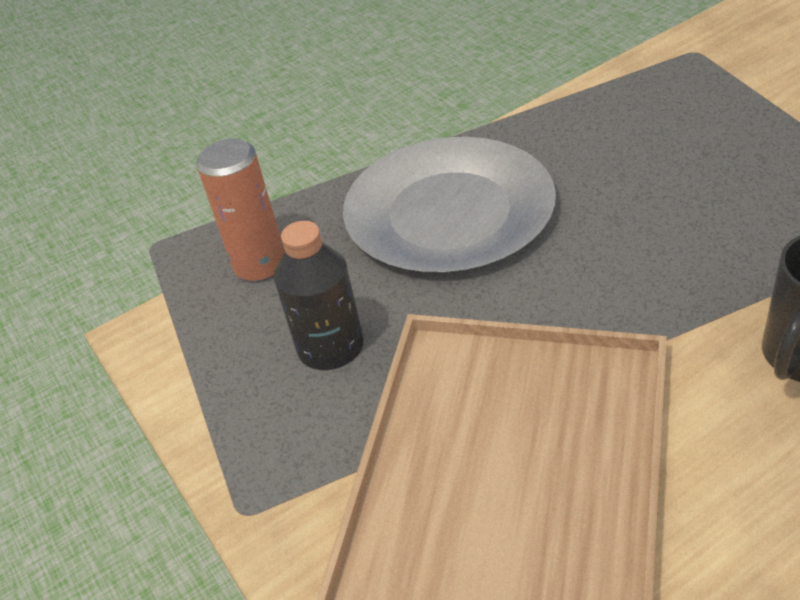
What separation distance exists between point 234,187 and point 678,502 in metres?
0.444

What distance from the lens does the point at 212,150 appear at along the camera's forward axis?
80.5cm

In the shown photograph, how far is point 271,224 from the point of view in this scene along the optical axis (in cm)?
84.5

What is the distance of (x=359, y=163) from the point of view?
81.15 inches

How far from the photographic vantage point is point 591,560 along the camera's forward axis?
0.624 meters

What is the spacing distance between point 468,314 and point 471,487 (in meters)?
0.182

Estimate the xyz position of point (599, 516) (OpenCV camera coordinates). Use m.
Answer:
(0.142, 0.154, 0.647)

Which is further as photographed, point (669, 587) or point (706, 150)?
point (706, 150)

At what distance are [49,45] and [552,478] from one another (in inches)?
97.25

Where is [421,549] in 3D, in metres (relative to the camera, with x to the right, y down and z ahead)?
(0.015, 0.177, 0.647)

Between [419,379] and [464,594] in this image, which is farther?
[419,379]

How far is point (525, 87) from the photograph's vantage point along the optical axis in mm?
2194

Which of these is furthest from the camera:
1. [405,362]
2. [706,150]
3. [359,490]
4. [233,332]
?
[706,150]

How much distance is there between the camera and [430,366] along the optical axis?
76.7 centimetres

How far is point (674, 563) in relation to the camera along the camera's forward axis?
0.619 meters

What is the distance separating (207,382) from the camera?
2.597ft

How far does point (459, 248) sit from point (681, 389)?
25.1 cm
